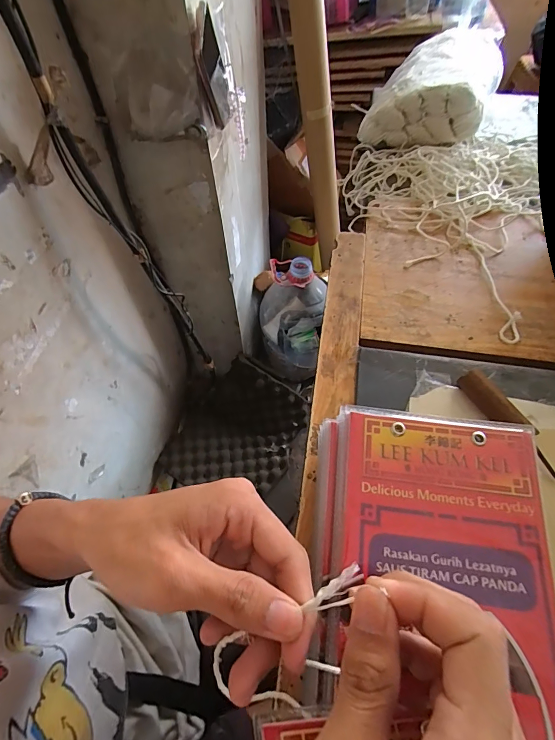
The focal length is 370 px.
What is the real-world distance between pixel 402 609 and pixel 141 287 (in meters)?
0.883

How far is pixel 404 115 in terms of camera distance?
51.6cm

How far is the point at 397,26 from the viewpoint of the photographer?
122.1 cm

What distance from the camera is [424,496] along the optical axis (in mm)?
210

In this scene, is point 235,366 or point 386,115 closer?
point 386,115

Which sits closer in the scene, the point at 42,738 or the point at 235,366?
the point at 42,738

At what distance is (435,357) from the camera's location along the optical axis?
0.339 metres

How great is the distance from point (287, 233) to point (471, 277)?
1.038 meters

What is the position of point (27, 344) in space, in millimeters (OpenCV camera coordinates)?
(-394, -41, 589)

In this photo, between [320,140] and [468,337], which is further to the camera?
[320,140]

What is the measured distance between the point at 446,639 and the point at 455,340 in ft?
0.905

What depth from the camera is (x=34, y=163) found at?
1.729 ft

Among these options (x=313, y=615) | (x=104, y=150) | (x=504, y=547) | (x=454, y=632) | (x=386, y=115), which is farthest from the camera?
(x=104, y=150)

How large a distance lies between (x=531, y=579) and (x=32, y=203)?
0.707 m

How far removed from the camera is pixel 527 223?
44.6 centimetres

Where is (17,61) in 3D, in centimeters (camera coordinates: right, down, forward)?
(-32.5, -38.6, 46.7)

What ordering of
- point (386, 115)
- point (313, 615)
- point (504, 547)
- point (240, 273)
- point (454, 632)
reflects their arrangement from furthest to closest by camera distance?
point (240, 273) > point (386, 115) > point (504, 547) > point (313, 615) > point (454, 632)

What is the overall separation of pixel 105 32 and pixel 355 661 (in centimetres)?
78.7

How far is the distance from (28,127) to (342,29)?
46.87 inches

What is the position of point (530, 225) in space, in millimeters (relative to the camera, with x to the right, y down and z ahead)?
(301, -172, 445)

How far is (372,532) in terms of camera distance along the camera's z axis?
0.662ft

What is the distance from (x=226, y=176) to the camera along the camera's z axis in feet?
2.562

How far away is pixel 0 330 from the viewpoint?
0.538m
